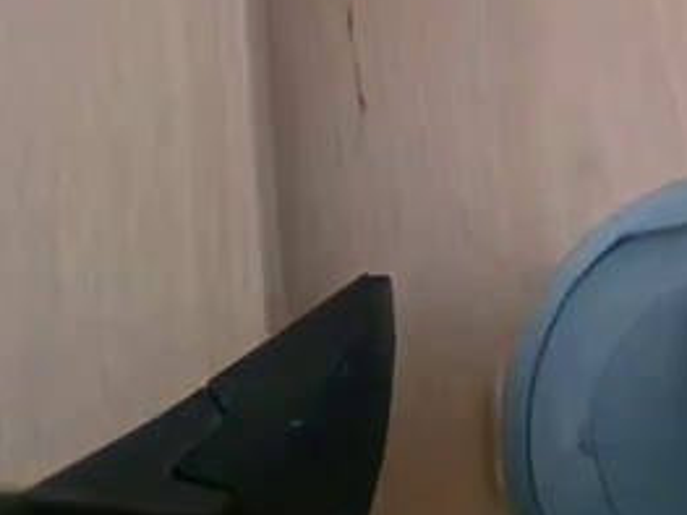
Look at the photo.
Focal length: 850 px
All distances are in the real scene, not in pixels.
line length point (262, 369) to point (515, 301): 0.087 meters
depth separation point (158, 388) to point (382, 484): 0.037 meters
how much farther point (612, 450) is than point (262, 369): 0.023 meters
depth to point (515, 301): 0.158 meters
further back: point (680, 490) or point (594, 113): point (594, 113)
spatial distance point (382, 484) to point (158, 388): 0.054 meters
